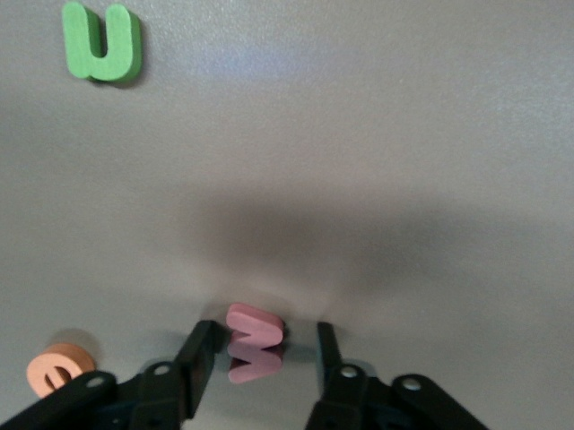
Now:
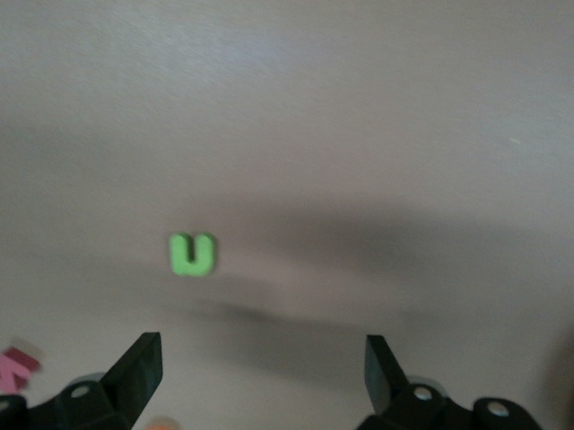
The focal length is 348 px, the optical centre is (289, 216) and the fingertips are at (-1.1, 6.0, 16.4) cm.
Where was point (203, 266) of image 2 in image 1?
[119, 59]
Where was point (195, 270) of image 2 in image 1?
[107, 69]
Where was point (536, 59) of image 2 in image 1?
out of view
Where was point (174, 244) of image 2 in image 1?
[70, 19]
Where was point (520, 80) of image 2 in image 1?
out of view
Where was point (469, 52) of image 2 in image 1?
out of view
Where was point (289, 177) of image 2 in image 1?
out of view
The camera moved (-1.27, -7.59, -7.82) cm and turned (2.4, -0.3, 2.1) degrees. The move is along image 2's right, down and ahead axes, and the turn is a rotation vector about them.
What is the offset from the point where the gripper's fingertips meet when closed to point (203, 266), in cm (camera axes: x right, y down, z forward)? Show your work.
Same point in image 1: (119, 59)
Lens distortion: small
Without the rotation = (119, 59) rotated by (-2.4, 0.3, -2.1) degrees = (119, 83)
Disparity in y = 83 - 266 = -183 px
Pixels from centre = 83 - 216 = -133 px
Depth = (focal length * move down - pixels from centre * move ahead) / disparity = (348 * (-7.59) - (-133) * (-7.82)) / (-183) = (-2641.32 - 1040.06) / (-183) = -3681.38 / (-183) = 20.1 cm
Right of the camera = (x - centre x) * depth / focal length = (203 - 289) * 20.1 / 348 = -5.0 cm
Down from the camera = (y - centre y) * depth / focal length = (266 - 216) * 20.1 / 348 = 2.9 cm
From the fingertips = (right, down, depth) - fingertips = (-5.0, 2.9, 20.1) - (-1.1, 6.0, 16.4) = (-3.9, -3.1, 3.7) cm
Would the fingertips close on that exact spot? no
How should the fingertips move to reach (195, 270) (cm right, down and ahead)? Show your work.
Same point in image 1: (107, 69)
Lens distortion: small
Without the rotation = (107, 69) rotated by (-2.4, 0.3, -2.1) degrees = (107, 93)
Disparity in y = 93 - 270 = -177 px
Pixels from centre = 93 - 216 = -123 px
Depth = (focal length * move down - pixels from centre * move ahead) / disparity = (348 * (-7.59) - (-123) * (-7.82)) / (-177) = (-2641.32 - 961.86) / (-177) = -3603.18 / (-177) = 20.4 cm
Right of the camera = (x - centre x) * depth / focal length = (195 - 289) * 20.4 / 348 = -5.5 cm
Down from the camera = (y - centre y) * depth / focal length = (270 - 216) * 20.4 / 348 = 3.2 cm
From the fingertips = (right, down, depth) - fingertips = (-5.5, 3.2, 20.4) - (-1.1, 6.0, 16.4) = (-4.4, -2.8, 4.0) cm
Would the fingertips close on that exact spot? no
